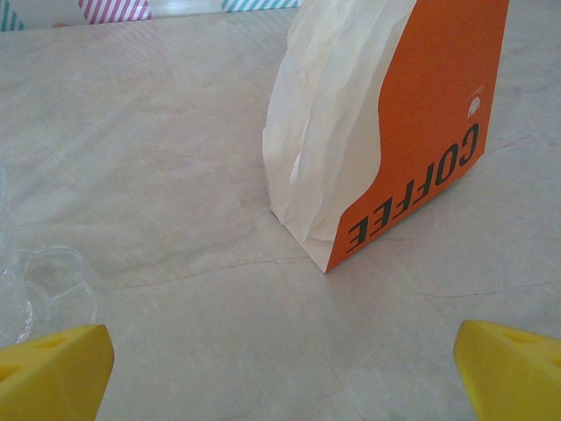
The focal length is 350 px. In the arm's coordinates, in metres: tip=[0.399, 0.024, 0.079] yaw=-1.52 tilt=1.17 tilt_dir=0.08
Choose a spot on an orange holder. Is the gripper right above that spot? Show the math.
Orange holder: pixel (429, 140)
Where the gripper would land: (295, 399)
Gap right in the image: about 0.069 m
Gap up in the image: about 0.092 m
Image right, in the arm's axes = (cos(yaw), sin(yaw)) = (cos(-1.52), sin(-1.52)) = (0.051, -0.999)
Image up, in the arm's axes = (-sin(yaw), cos(yaw)) = (0.999, 0.051)
Move = gap right * image right + gap up * image up = 0.069 * (0.051, -0.999) + 0.092 * (0.999, 0.051) = (0.095, -0.064) m
New position = tip + move = (0.399, 0.024) + (0.095, -0.064) = (0.494, -0.040) m
Distance to move = sqrt(0.095^2 + (-0.064)^2) = 0.115 m
Lined up (within 0.02 m)? 0.115 >= 0.02, so no
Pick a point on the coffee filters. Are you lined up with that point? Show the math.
Coffee filters: pixel (329, 132)
Where the gripper would land: (295, 399)
Gap right in the image: about 0.023 m
Gap up in the image: about 0.089 m
Image right, in the arm's axes = (cos(yaw), sin(yaw)) = (cos(-1.52), sin(-1.52)) = (0.051, -0.999)
Image up, in the arm's axes = (-sin(yaw), cos(yaw)) = (0.999, 0.051)
Move = gap right * image right + gap up * image up = 0.023 * (0.051, -0.999) + 0.089 * (0.999, 0.051) = (0.090, -0.018) m
New position = tip + move = (0.399, 0.024) + (0.090, -0.018) = (0.489, 0.006) m
Distance to move = sqrt(0.090^2 + (-0.018)^2) = 0.092 m
Lined up (within 0.02 m)? 0.092 >= 0.02, so no
